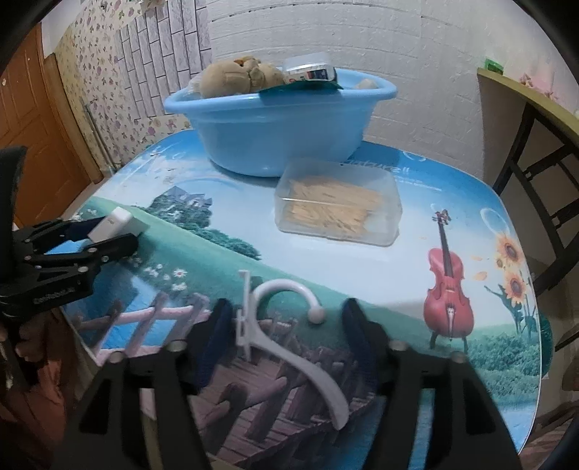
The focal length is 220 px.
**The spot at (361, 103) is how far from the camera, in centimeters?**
About 13.0 cm from the camera.

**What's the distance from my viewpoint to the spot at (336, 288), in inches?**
Somewhere near 5.4 in.

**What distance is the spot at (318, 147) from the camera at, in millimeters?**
Estimated at 175 mm.

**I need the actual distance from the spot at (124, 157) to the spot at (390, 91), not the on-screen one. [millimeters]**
Straight line: 1709 mm.

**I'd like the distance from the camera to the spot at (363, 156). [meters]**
I'd say 0.247 m.

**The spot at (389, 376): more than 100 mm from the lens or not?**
no

